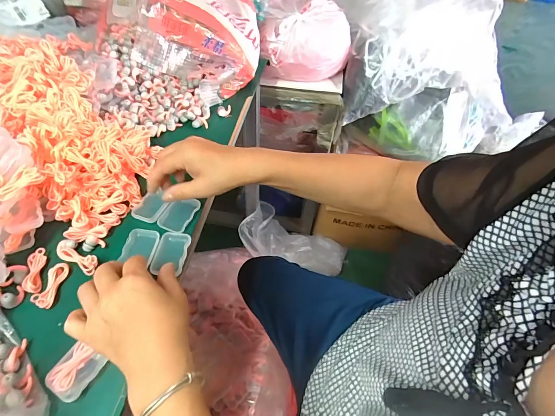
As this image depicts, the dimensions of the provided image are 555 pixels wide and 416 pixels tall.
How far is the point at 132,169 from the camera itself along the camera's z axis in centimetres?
42.5

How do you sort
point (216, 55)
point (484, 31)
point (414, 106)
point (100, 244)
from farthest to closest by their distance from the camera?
point (484, 31) → point (414, 106) → point (216, 55) → point (100, 244)

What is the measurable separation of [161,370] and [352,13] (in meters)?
0.88

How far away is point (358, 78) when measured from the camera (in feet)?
2.41

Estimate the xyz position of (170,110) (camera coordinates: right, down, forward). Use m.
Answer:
(-0.180, -0.163, 0.518)

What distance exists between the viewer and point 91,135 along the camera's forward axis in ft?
1.40

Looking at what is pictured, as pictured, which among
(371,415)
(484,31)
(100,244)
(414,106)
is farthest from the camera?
(484,31)

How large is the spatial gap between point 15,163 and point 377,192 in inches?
16.73

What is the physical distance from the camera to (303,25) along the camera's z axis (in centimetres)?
68.4

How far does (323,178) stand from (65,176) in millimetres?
304

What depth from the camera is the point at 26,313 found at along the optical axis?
0.31m

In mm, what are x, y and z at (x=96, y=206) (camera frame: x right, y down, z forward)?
(-230, -1, 387)

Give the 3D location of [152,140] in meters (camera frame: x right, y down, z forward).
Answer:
(-0.203, -0.108, 0.496)

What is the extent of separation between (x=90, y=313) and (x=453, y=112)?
922 mm

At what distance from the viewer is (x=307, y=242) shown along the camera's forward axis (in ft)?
3.39

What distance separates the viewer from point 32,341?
0.30 meters

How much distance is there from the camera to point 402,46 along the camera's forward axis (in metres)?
0.73

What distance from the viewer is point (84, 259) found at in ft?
1.11

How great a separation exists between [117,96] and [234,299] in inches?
21.50

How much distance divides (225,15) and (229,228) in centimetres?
70.3

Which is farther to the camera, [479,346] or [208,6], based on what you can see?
[208,6]

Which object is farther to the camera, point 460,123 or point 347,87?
point 460,123

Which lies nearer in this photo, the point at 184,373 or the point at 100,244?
the point at 184,373
